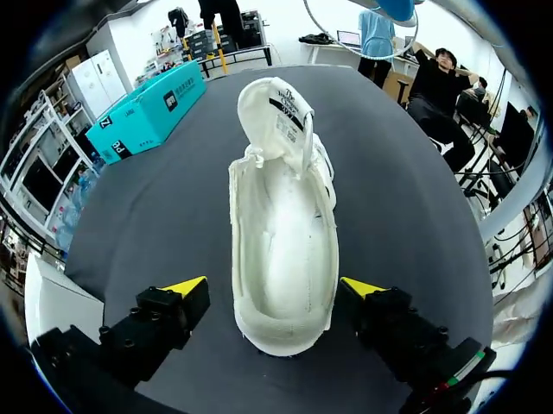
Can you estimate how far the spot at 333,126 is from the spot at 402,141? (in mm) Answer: 155 mm
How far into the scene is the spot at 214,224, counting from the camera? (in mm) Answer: 241 mm
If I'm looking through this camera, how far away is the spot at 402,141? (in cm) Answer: 29.4 cm
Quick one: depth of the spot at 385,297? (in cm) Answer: 6.7 cm
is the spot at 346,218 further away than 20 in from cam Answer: No
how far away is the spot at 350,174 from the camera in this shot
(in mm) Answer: 259 mm
